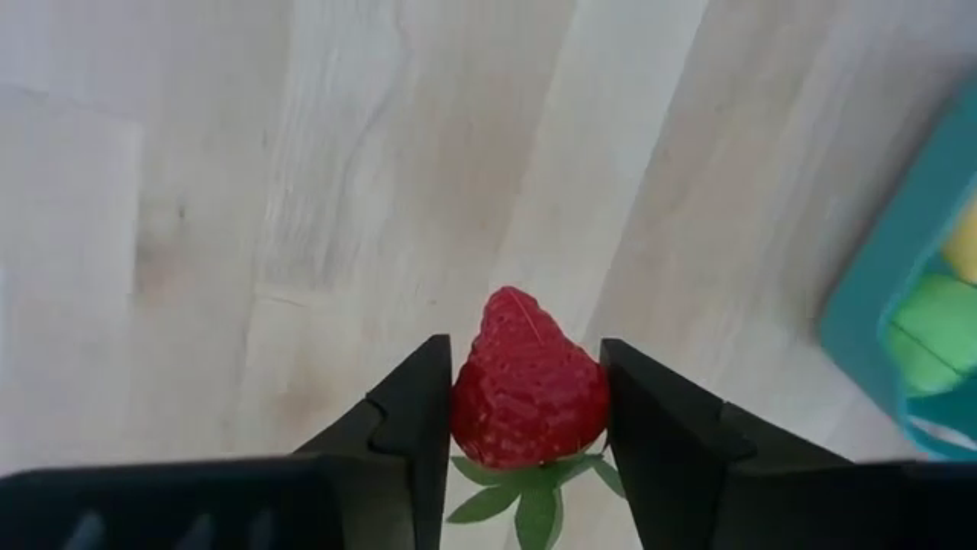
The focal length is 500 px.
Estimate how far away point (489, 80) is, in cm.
17.8
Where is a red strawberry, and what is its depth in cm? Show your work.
Pixel: (530, 396)
Edge pixels: (461, 447), (569, 341)
Size in pixels = sqrt((569 - 461)^2 + (447 - 341)^2) = 151 px
Real size: about 2.7 cm
Depth = focal length * real size / size in pixels = 500 * 2.7 / 151 = 8.9 cm
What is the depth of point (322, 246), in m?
0.193
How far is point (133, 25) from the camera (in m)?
0.165
